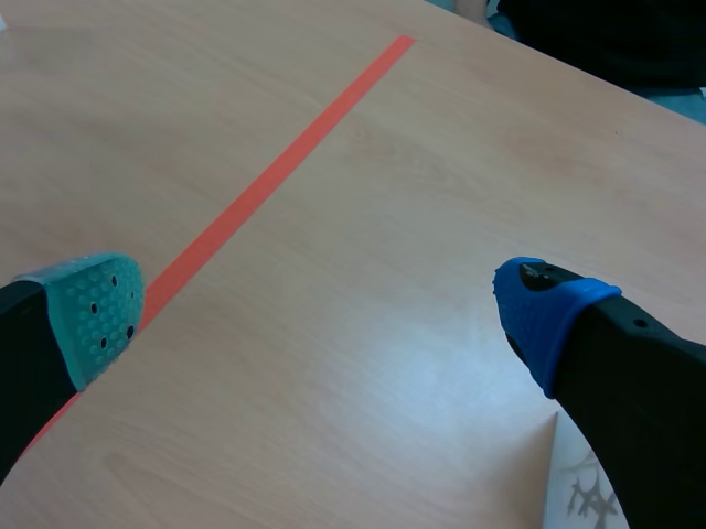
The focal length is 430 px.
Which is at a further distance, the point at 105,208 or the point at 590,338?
the point at 105,208

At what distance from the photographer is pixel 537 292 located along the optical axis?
0.094m

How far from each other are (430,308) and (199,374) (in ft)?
0.584

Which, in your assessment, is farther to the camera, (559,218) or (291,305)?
(559,218)

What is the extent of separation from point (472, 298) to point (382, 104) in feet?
0.761

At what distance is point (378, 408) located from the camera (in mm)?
299

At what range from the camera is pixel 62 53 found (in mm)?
423

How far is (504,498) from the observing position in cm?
28.4

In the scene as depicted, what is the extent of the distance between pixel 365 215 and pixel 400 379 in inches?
5.71

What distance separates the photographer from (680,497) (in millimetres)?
63

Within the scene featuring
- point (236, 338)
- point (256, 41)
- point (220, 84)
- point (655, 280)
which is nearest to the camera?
point (236, 338)

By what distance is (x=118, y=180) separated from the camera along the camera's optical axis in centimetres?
35.8

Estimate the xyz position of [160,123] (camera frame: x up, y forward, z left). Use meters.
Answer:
(0.128, 0.396, 0.185)

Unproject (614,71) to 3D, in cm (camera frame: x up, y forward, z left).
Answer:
(30.7, 68.4, -40.9)

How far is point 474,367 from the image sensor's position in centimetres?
32.6

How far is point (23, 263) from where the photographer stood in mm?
309

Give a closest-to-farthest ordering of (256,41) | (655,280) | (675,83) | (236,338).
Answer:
(236,338), (655,280), (256,41), (675,83)

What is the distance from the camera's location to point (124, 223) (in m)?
0.339

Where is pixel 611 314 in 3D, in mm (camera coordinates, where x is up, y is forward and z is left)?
(-9, 77, -45)

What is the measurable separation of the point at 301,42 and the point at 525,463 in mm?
472

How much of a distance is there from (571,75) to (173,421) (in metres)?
0.581

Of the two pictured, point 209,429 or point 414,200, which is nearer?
point 209,429

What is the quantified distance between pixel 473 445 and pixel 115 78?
0.458 meters
